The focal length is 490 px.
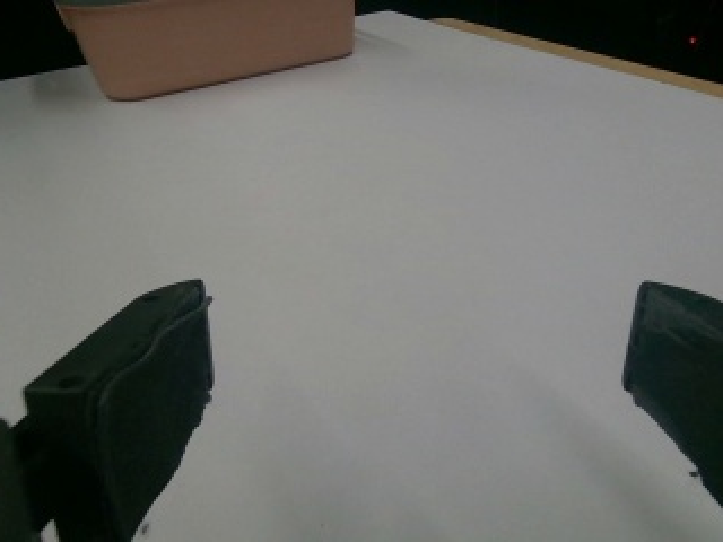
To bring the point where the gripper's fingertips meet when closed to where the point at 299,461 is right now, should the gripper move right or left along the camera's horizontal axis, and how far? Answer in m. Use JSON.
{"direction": "left", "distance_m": 0.032}

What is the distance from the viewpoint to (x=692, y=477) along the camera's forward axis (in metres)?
0.14

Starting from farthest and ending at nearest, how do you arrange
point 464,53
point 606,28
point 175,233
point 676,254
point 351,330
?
point 606,28 → point 464,53 → point 175,233 → point 676,254 → point 351,330

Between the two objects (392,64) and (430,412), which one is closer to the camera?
(430,412)

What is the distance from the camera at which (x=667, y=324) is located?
0.261ft

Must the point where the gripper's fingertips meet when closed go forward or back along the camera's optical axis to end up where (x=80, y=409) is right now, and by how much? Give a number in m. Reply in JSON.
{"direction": "back", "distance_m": 0.052}

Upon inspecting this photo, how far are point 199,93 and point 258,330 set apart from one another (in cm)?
30.6

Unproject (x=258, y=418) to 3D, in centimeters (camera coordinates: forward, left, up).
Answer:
(17.1, 3.6, -5.1)

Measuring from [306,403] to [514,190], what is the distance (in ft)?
0.58

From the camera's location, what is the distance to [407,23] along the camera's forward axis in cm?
60.6

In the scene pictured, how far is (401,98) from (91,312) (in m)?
0.29

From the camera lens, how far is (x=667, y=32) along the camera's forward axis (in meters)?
1.44

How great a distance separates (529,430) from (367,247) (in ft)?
0.39

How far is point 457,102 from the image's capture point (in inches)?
15.29

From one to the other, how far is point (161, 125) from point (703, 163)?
14.81 inches

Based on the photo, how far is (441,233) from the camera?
25.1 cm

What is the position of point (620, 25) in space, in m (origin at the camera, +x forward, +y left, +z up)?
(1.407, -0.758, 0.718)

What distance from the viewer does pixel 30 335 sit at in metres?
0.21

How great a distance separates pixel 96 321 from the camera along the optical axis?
0.21 meters

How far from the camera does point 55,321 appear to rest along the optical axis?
0.711 feet

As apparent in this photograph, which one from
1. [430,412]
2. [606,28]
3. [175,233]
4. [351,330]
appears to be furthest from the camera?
[606,28]

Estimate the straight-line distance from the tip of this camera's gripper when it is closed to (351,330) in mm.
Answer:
92

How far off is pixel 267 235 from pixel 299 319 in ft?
0.22

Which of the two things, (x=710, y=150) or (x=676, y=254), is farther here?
(x=710, y=150)

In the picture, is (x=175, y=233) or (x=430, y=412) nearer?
(x=430, y=412)

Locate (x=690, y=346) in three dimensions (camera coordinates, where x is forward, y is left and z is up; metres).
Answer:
(0.075, -0.051, -0.012)

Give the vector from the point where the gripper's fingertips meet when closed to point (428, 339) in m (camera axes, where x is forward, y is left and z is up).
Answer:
(0.083, -0.015, -0.021)
